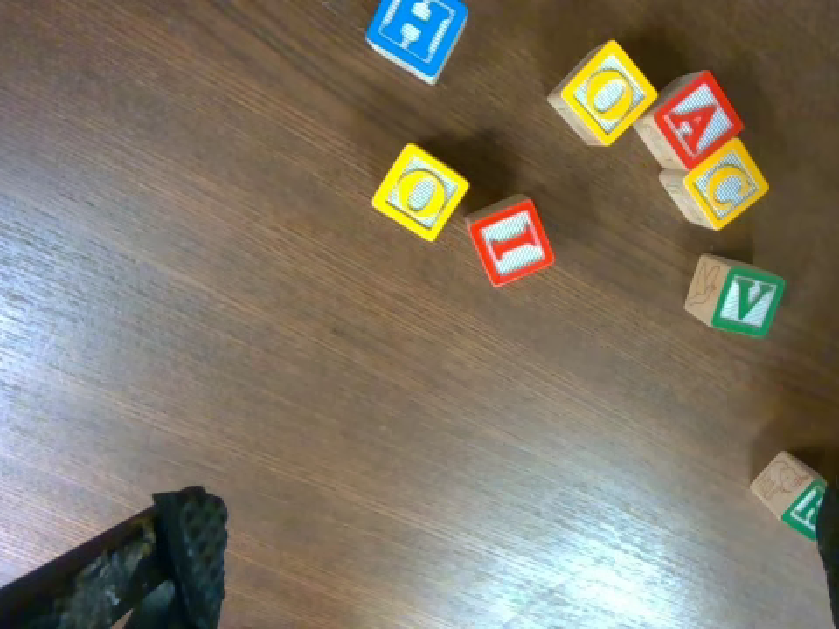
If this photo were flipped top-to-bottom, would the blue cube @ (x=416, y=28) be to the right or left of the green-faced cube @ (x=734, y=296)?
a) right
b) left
b
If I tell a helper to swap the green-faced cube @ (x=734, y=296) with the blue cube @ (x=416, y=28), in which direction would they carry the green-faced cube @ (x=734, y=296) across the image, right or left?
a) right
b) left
b
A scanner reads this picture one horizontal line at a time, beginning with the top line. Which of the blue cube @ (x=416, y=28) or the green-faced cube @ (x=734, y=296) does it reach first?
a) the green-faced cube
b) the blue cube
b
